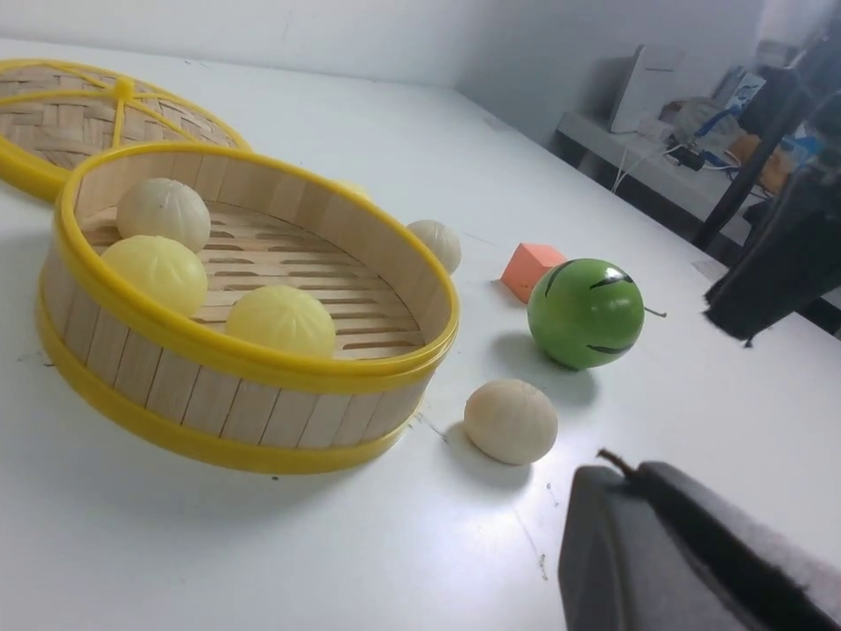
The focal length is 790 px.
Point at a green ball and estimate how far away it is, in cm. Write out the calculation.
Location: (585, 313)
Edges: (530, 330), (642, 295)
Span in pixels = sqrt((642 - 530)**2 + (330 - 295)**2) = 117 px
Actual span ~ 7.5 cm
Distance = focal length * actual span / span in pixels = 790 * 7.5 / 117 = 50.6 cm
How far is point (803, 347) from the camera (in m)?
0.765
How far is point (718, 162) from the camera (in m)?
1.523
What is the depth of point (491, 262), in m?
0.671
